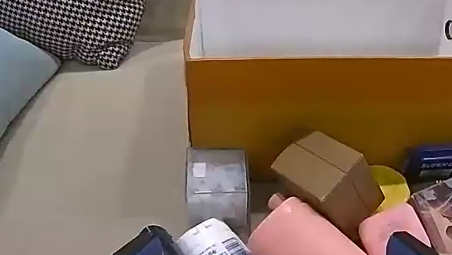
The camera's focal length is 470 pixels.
Say the empty orange box at (x=360, y=99) is blown leftward. Does it drift toward the middle or the edge of the image? Answer: the middle
Suppose the empty orange box at (x=360, y=99) gets bumped leftward in the photo. Does that move it toward the centre? Answer: yes
